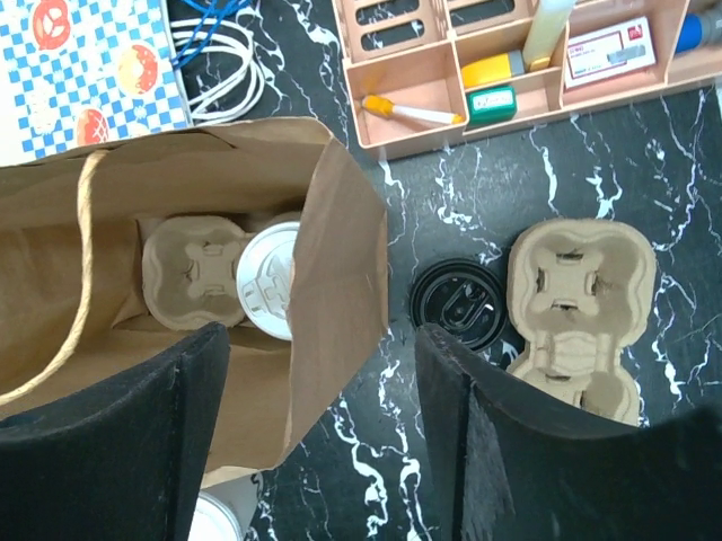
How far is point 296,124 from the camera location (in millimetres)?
169

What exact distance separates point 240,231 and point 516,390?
1.252 feet

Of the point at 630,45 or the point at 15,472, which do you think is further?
the point at 630,45

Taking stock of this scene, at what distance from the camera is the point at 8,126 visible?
0.48 m

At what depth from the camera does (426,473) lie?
484 millimetres

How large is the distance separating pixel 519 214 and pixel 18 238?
0.41 meters

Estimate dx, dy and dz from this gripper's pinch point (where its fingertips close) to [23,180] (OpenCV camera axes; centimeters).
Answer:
(-13.1, -5.8, 5.4)

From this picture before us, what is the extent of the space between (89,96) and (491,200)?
39.9cm

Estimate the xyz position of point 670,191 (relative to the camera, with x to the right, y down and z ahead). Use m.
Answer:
(0.272, -0.070, 0.437)

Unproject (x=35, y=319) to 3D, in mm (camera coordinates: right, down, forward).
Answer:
(-234, 35, 341)

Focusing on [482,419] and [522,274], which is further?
[522,274]

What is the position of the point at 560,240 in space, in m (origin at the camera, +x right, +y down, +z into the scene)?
(0.161, -0.024, 0.402)

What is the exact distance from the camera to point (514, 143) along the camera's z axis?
0.45m

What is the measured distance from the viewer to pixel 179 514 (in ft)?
0.35

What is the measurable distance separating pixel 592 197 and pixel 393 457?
31.0 centimetres

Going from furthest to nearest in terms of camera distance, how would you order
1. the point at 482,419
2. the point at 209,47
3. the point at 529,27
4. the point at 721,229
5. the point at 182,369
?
the point at 209,47
the point at 721,229
the point at 529,27
the point at 182,369
the point at 482,419

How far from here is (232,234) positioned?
448mm

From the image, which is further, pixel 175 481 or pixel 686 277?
pixel 686 277

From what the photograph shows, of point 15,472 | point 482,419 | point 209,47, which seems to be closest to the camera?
point 15,472

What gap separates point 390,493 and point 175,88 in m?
0.45

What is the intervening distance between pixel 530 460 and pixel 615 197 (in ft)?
1.44

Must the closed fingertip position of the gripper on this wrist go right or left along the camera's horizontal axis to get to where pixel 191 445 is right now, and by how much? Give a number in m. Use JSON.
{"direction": "left", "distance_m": 0.027}

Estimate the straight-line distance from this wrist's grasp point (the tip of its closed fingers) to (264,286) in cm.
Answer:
21.4

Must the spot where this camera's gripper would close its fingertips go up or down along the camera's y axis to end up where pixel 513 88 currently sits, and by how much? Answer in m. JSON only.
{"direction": "up", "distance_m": 0.162}

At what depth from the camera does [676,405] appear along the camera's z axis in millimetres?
450

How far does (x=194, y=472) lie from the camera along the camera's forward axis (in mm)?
117

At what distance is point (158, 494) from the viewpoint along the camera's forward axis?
0.09 meters
